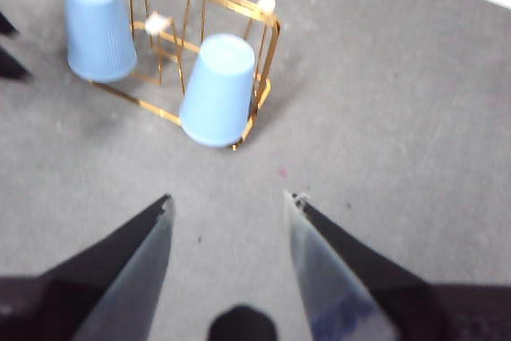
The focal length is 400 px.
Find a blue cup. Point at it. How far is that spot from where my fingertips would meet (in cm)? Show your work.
Where the fingertips would meet: pixel (236, 204), depth ≈ 13.4 cm
Blue cup: pixel (101, 57), depth ≈ 46.0 cm
Forward = object depth − fingertip depth = 46.0 − 13.4 = 32.6 cm
Right of the fingertips ≈ -15.6 cm
Down from the fingertips ≈ -10.6 cm
Total distance = √(forward² + right² + down²) = √(32.6² + (-15.6)² + (-10.6)²) = 37.7 cm
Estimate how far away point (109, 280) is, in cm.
7.8
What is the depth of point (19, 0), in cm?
59.1
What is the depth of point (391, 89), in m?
0.59
